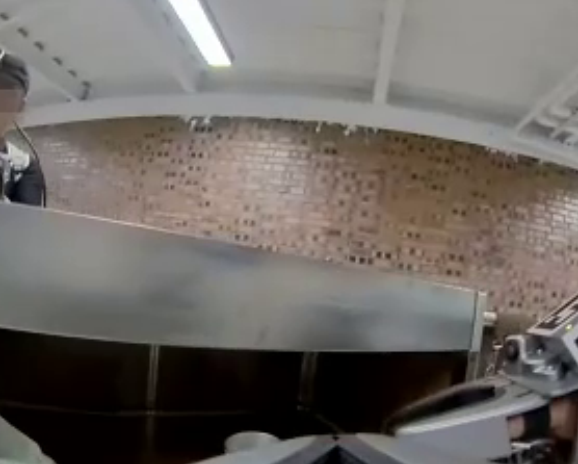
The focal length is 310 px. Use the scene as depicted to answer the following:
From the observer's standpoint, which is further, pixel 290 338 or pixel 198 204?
pixel 198 204

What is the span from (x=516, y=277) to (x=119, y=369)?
2.566m

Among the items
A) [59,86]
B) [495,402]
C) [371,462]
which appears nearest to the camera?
[371,462]

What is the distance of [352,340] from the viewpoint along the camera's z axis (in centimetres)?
26.9

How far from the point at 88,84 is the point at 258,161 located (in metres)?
2.081

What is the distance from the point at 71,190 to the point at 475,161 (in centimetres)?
349.2

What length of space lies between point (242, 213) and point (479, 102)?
2.126m

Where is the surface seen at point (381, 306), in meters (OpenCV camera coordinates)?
(0.089, 0.071, 0.286)

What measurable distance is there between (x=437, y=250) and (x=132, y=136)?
274.0 cm

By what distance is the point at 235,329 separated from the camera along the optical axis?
0.735ft

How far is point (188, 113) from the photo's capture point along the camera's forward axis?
2616 millimetres

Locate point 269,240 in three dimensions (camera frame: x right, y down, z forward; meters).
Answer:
(-0.149, 0.060, 2.378)

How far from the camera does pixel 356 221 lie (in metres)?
2.313

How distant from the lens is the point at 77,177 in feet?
8.801

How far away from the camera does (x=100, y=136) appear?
2739mm

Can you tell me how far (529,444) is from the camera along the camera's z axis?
13.9 centimetres

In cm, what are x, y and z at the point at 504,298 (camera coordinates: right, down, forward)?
(163.1, 46.4, 202.7)

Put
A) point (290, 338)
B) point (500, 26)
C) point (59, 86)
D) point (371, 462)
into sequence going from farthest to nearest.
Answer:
point (59, 86)
point (500, 26)
point (290, 338)
point (371, 462)

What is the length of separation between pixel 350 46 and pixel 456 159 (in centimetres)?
115.7

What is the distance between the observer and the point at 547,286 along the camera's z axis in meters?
1.980

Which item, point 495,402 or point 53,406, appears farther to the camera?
point 53,406

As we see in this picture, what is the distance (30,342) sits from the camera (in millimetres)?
468
